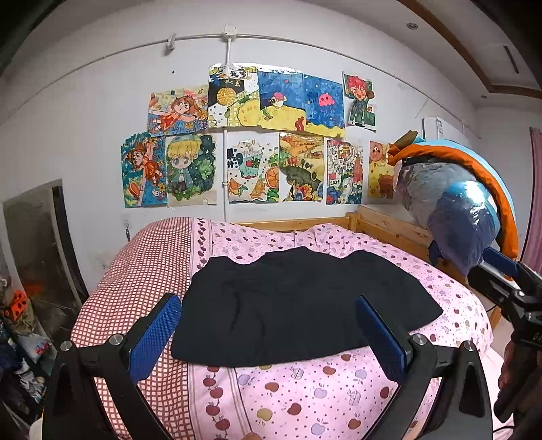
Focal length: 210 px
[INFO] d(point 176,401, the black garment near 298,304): 237 mm.
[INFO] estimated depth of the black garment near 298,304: 311 mm.
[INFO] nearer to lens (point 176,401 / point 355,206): Point 176,401.
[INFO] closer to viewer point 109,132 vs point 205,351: Point 205,351.
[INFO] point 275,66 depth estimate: 834 mm.
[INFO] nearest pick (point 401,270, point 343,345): Point 343,345.
